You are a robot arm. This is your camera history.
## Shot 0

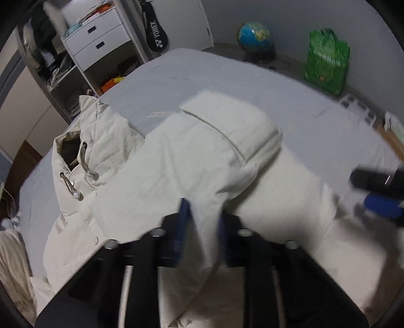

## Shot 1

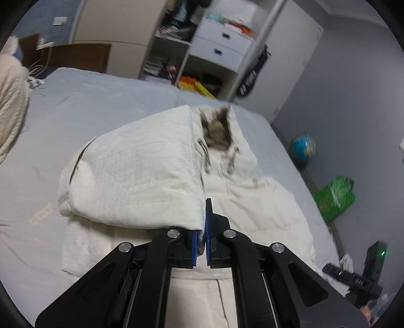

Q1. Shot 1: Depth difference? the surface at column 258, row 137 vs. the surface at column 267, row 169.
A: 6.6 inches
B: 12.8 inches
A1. A

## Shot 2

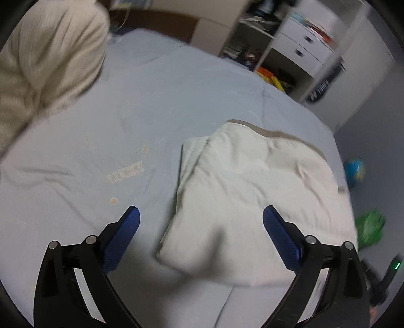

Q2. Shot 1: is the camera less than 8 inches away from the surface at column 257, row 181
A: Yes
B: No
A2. B

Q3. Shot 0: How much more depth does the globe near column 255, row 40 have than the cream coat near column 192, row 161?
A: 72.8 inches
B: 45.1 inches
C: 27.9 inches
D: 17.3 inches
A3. C

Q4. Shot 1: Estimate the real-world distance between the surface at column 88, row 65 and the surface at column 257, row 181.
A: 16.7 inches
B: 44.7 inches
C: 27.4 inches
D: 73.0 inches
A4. B

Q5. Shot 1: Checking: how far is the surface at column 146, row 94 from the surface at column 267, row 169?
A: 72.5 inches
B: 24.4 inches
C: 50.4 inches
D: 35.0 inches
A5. B

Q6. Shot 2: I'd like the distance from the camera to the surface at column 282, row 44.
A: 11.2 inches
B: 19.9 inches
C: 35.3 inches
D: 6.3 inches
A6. C

